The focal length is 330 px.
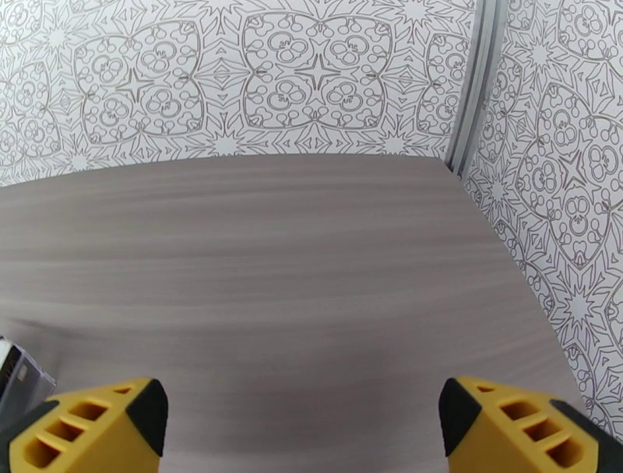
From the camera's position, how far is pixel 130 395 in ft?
0.24

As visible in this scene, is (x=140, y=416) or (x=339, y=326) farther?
(x=339, y=326)

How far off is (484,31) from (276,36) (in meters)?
0.29

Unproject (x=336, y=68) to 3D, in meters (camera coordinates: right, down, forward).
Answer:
(0.035, -0.221, 0.376)

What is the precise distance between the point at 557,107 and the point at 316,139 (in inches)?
12.93

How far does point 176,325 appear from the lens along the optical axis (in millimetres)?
226

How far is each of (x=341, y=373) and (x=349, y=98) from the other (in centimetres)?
34.4

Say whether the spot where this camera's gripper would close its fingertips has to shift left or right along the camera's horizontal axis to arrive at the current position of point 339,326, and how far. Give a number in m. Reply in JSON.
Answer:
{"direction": "right", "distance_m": 0.020}

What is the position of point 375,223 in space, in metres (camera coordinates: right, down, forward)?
(0.067, -0.018, 0.328)

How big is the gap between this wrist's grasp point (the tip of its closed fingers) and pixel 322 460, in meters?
0.11

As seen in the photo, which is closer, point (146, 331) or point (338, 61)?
point (146, 331)

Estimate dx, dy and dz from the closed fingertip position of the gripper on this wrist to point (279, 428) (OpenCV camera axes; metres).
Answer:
(-0.020, 0.066, 0.086)

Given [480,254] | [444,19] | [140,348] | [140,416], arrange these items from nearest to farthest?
[140,416]
[140,348]
[480,254]
[444,19]

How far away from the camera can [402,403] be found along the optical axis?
19.1cm

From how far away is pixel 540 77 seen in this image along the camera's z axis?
0.28 metres

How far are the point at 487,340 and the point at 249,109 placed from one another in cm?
37.5

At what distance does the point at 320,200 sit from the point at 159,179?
0.652 ft

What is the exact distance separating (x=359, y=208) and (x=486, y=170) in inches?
9.57

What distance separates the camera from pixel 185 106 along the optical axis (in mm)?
377

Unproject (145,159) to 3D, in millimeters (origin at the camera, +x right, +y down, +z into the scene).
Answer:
(-233, -117, 414)

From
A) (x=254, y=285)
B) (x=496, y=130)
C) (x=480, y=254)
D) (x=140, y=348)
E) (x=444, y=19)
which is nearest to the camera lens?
(x=140, y=348)

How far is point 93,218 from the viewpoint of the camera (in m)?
0.31

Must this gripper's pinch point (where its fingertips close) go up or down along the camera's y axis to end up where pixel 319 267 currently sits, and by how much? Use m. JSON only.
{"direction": "up", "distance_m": 0.027}

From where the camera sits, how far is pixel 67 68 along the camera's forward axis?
0.29 m

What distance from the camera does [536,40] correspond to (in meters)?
0.26

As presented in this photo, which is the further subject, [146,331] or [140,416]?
[146,331]

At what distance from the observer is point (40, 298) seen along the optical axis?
0.728 ft
